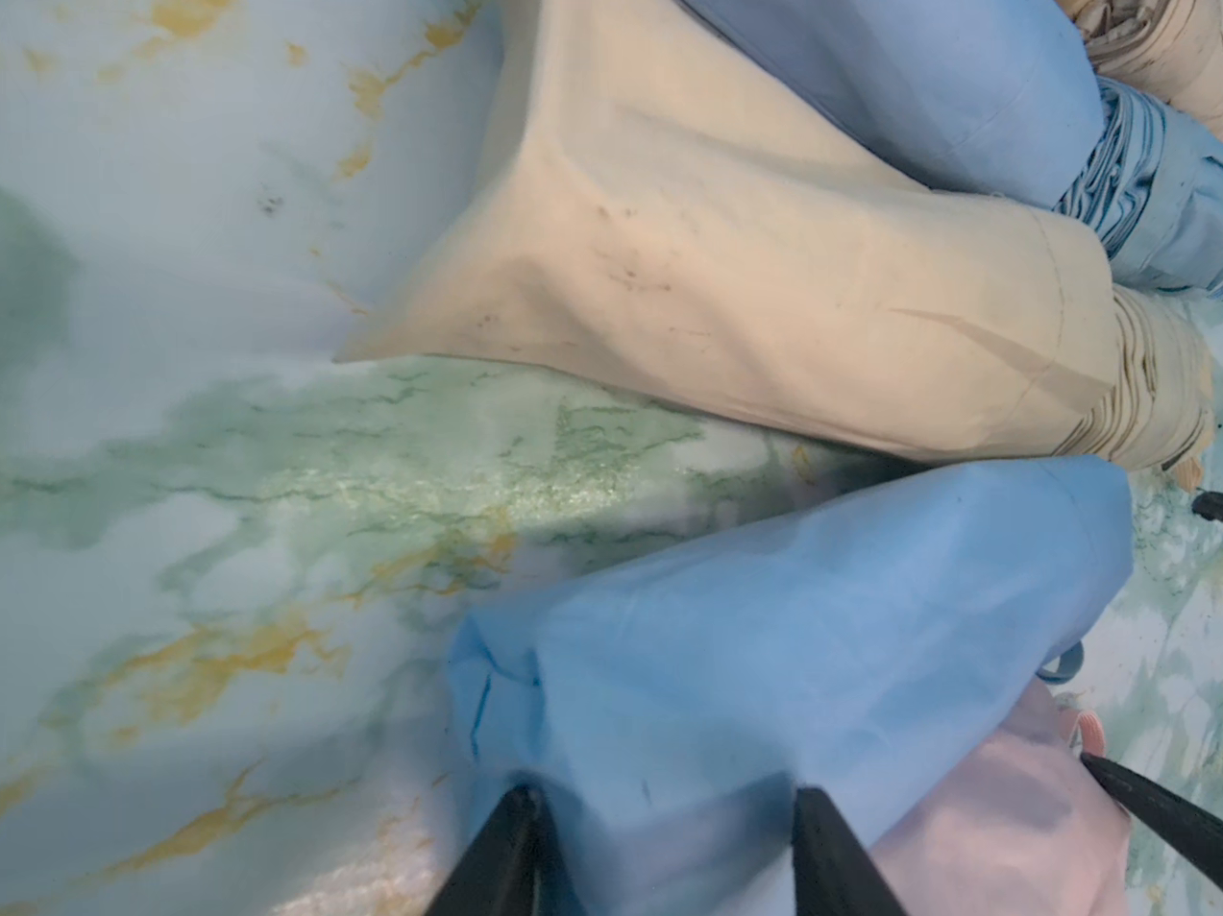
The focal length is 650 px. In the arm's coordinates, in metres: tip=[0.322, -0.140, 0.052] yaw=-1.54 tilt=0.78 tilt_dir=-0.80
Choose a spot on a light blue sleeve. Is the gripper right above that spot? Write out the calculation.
Light blue sleeve: pixel (823, 647)
Where the gripper would land: (649, 825)
Offset right in the image ≈ 0.031 m
Offset up in the image ≈ 0.021 m
Image right, in the arm's axes = (cos(yaw), sin(yaw)) = (cos(-1.54), sin(-1.54)) = (0.031, -1.000)
Image up, in the arm's axes = (-sin(yaw), cos(yaw)) = (1.000, 0.031)
Move = offset right × image right + offset up × image up = 0.031 × (0.031, -1.000) + 0.021 × (1.000, 0.031) = (0.022, -0.030) m
Goal = tip + move = (0.322, -0.140) + (0.022, -0.030) = (0.344, -0.170) m
Distance to move = √(0.022² + (-0.030)²) = 0.037 m
Lined up (within 0.02 m)? 0.037 ≥ 0.02, so no
